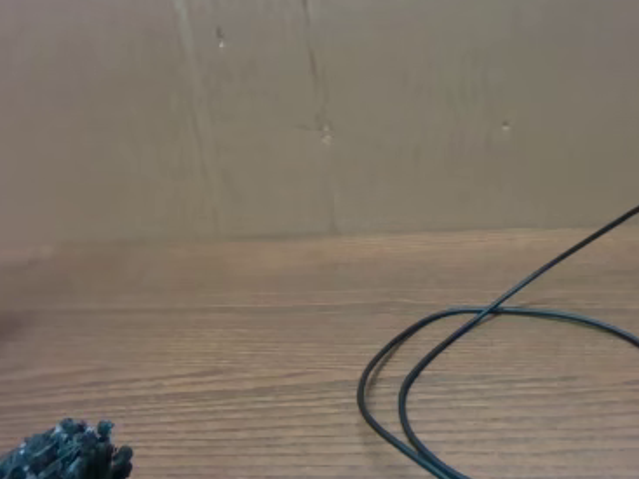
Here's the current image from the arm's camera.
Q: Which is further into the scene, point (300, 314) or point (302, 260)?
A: point (302, 260)
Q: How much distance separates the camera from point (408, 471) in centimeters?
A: 32.8 cm
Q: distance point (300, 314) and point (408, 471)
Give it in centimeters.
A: 21.1 cm
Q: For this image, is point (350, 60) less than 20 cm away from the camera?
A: no
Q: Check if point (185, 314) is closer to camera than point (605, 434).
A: no
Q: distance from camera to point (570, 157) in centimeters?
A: 56.6 cm
